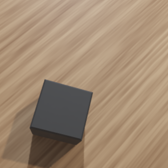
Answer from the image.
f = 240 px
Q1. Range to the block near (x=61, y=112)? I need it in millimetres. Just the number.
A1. 146

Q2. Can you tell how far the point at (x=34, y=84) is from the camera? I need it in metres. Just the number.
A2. 0.182

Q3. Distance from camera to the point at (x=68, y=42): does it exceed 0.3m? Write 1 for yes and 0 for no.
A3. 0

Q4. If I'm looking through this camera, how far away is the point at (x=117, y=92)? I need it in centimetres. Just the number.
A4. 19.0

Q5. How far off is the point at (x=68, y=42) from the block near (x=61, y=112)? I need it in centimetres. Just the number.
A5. 7.4

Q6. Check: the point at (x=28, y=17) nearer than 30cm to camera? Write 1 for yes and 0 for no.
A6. 1

